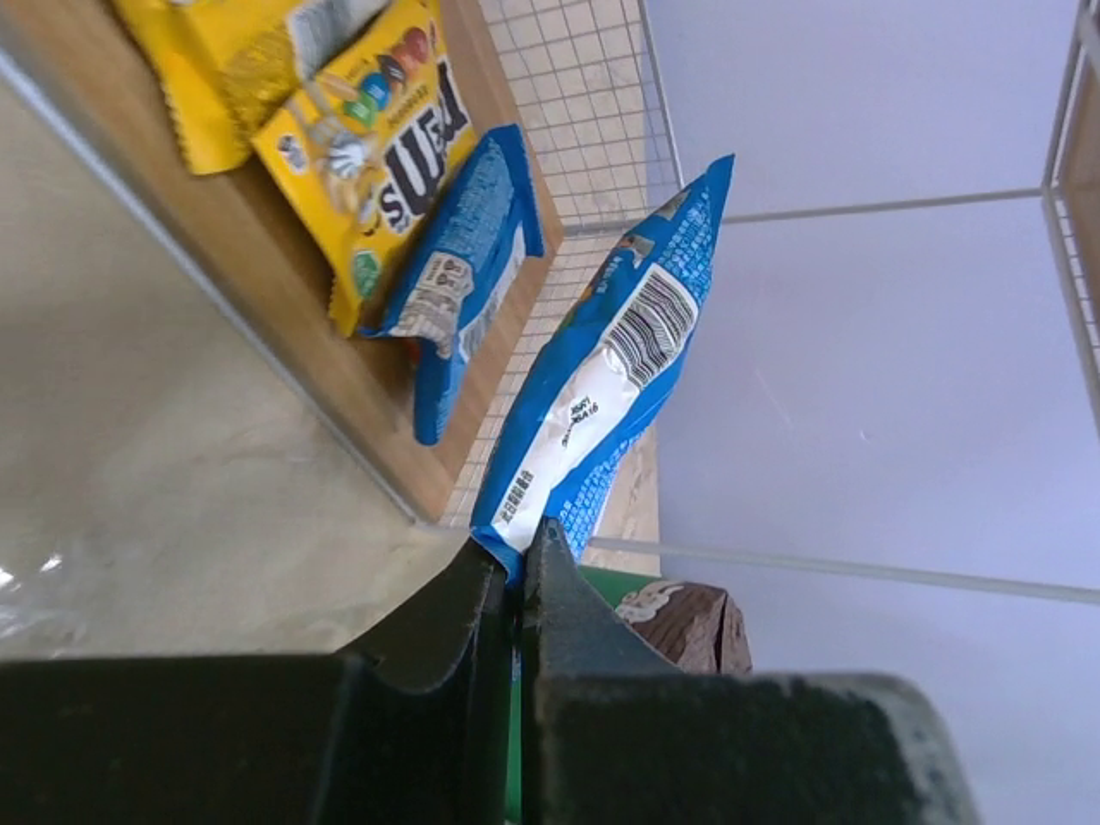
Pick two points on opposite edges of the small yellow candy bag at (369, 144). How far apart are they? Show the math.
Actual size: about 5.6 cm
Edge pixels: (310, 81), (429, 209)
Size in the image = sqrt((429 - 310)^2 + (209 - 81)^2) = 175 px
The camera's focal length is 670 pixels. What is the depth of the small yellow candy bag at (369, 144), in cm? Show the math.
Distance = focal length * actual size / size in the image = 670 * 5.6 / 175 = 21.4 cm
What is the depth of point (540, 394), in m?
0.132
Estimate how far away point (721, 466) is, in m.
0.620
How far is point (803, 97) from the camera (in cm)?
52.3
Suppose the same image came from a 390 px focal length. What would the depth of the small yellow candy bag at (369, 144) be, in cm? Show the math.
Distance = focal length * actual size / size in the image = 390 * 5.6 / 175 = 12.5 cm
